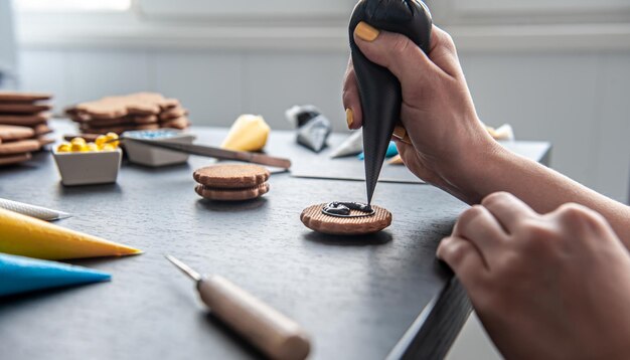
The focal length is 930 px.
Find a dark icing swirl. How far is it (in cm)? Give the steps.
Position in the image: (347, 209)
Opposite edges: (322, 208), (374, 211)
Size in the image = sqrt((374 - 322)^2 + (211 - 208)^2) = 52 px
Actual size ≈ 3.6 cm
Distance from the camera = focal length * actual size / size in the image = 930 * 3.6 / 52 = 64.4 cm
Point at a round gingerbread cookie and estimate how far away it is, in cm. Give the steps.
Position in the image: (345, 223)
Opposite edges: (300, 219), (390, 222)
Size in the image = sqrt((390 - 300)^2 + (222 - 219)^2) = 90 px
Actual size ≈ 6.0 cm
Distance from the camera = focal length * actual size / size in the image = 930 * 6.0 / 90 = 62.0 cm
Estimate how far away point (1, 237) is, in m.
0.570
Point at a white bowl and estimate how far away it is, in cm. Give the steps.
Position in the image: (155, 152)
Opposite edges: (125, 150), (191, 143)
Size in the image = sqrt((191 - 125)^2 + (150 - 143)^2) = 66 px
Actual size ≈ 6.2 cm
Distance from the camera = focal length * actual size / size in the image = 930 * 6.2 / 66 = 87.4 cm
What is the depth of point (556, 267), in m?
0.519
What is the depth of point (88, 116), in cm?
95.2
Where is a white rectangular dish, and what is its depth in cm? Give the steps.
Position in the image: (89, 167)
Opposite edges: (57, 168), (120, 165)
Size in the image = sqrt((120 - 57)^2 + (168 - 165)^2) = 63 px
Actual size ≈ 5.2 cm
Distance from the camera = focal length * actual size / size in the image = 930 * 5.2 / 63 = 76.8 cm
